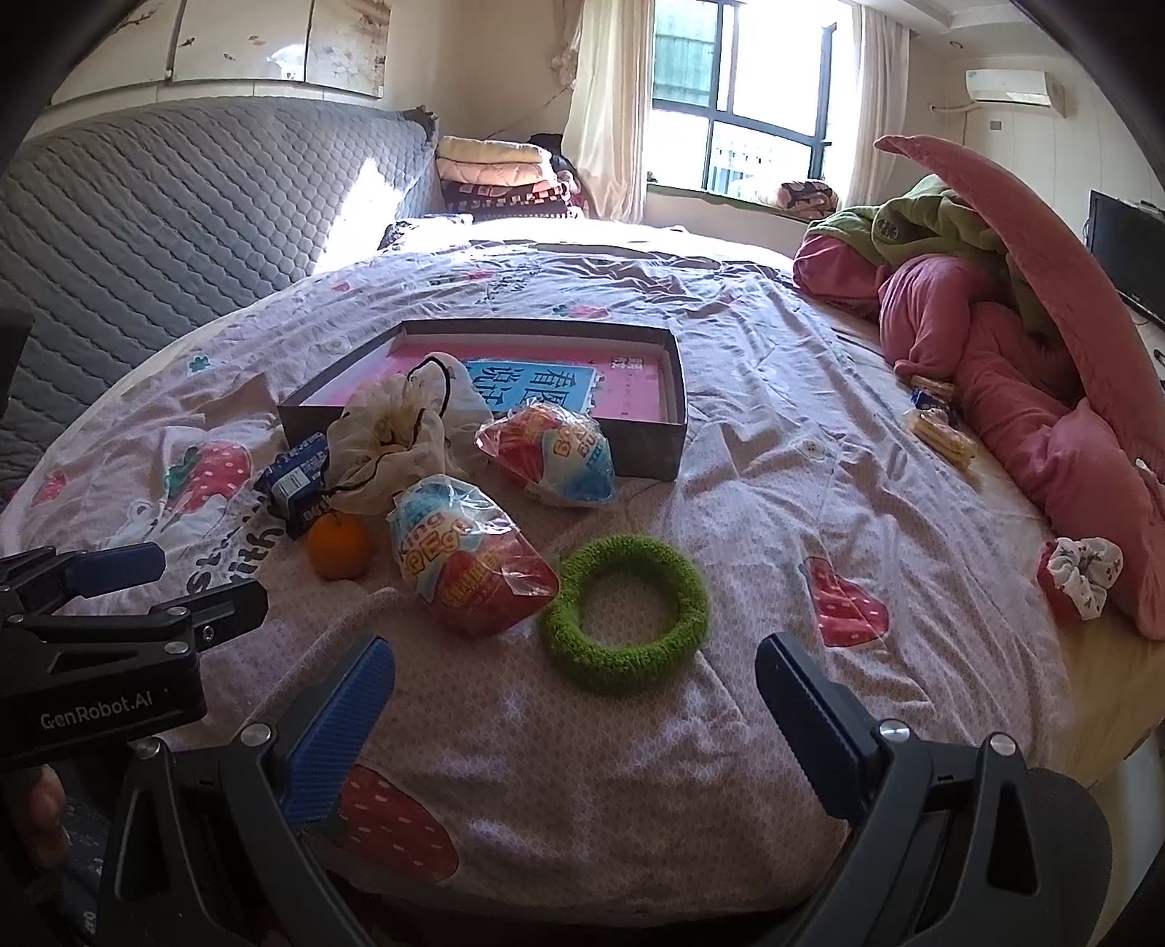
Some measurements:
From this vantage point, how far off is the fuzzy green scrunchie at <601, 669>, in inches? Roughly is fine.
approx. 6 in
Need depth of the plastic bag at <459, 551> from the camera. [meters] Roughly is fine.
approx. 0.16 m
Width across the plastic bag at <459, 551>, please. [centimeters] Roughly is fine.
approx. 5 cm
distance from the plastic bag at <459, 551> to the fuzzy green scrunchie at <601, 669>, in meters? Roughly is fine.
approx. 0.07 m
